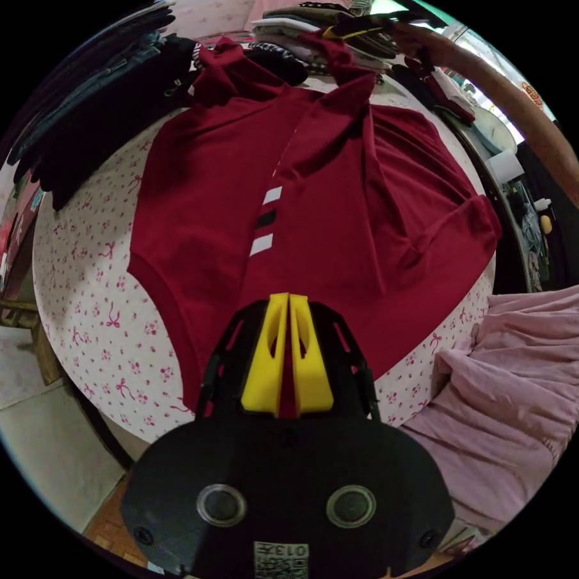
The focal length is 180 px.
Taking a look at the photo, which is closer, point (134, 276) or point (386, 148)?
point (134, 276)

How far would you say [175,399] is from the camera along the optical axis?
157 millimetres

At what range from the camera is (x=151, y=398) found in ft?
0.50

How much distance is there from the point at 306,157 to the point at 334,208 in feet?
0.28

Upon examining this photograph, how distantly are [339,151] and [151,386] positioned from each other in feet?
1.30

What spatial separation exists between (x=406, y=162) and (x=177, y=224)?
36.4 centimetres

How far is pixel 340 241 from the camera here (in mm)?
194

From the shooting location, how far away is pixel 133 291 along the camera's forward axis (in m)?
0.16

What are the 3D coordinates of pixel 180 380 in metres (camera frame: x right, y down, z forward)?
(-0.121, 0.099, 0.162)

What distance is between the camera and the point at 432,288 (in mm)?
209

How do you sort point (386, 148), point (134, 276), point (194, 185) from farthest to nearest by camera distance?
point (386, 148)
point (194, 185)
point (134, 276)

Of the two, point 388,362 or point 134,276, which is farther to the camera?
point 388,362

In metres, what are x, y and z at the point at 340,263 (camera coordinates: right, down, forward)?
(0.055, -0.029, 0.190)

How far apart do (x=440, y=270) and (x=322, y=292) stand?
202 mm

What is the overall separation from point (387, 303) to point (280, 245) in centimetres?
13.8

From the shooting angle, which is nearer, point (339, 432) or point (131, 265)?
point (339, 432)

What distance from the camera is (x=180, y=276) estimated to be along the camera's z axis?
169mm

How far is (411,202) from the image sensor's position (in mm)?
224

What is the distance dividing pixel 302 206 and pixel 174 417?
0.963 feet

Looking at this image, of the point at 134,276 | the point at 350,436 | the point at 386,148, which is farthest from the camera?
the point at 386,148

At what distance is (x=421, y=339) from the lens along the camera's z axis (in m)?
0.20

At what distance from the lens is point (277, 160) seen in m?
0.20

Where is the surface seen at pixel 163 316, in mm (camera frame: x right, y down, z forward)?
(-128, 26, 156)
